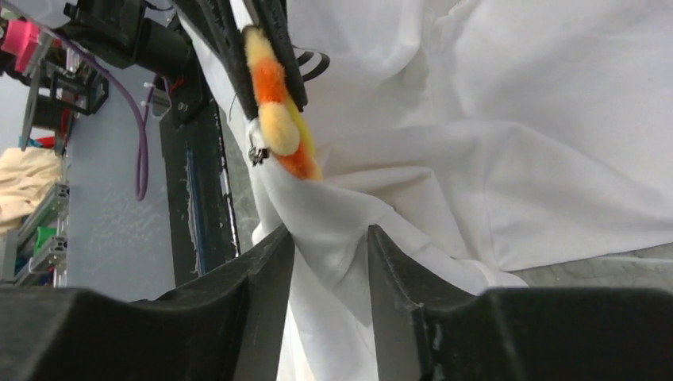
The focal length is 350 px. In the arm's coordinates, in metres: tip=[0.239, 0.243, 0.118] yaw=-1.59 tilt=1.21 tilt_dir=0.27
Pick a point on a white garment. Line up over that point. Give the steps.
White garment: at (489, 113)
Spot straight below the gripper: (329, 232)
Gap right in the image ≈ 0.048 m
Gap up in the image ≈ 0.084 m
Image right, in the arm's axes = (cos(yaw), sin(yaw)) = (cos(-1.59), sin(-1.59)) = (-0.019, -1.000)
Image up, in the arm's axes = (-sin(yaw), cos(yaw)) = (1.000, -0.019)
Move = gap right · image right + gap up · image up = 0.048 · (-0.019, -1.000) + 0.084 · (1.000, -0.019) = (0.083, -0.050) m
Goal = tip + move = (0.239, 0.243) + (0.083, -0.050) = (0.322, 0.193) m
Distance to move = √(0.083² + (-0.050)²) = 0.097 m
Lined up before moving (within 0.02 m)? 0.097 ≥ 0.02, so no
